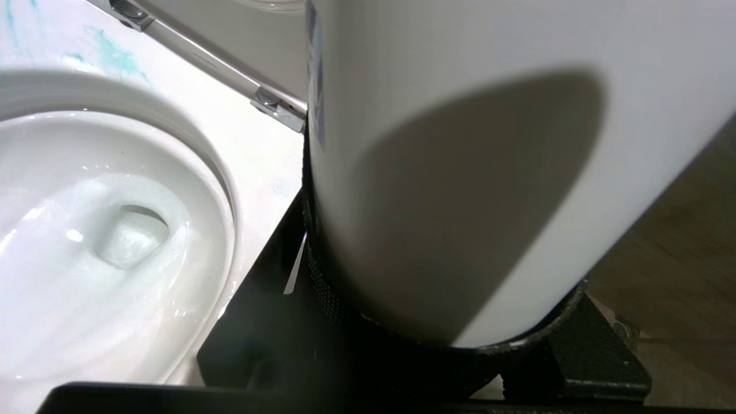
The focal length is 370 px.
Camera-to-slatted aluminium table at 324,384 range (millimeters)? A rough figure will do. I'd need a view that shows the slatted aluminium table, and this one doesn't.
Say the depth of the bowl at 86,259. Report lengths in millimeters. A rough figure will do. Maybe 443 mm.
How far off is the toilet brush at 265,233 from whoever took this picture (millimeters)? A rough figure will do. I don't see a toilet brush.
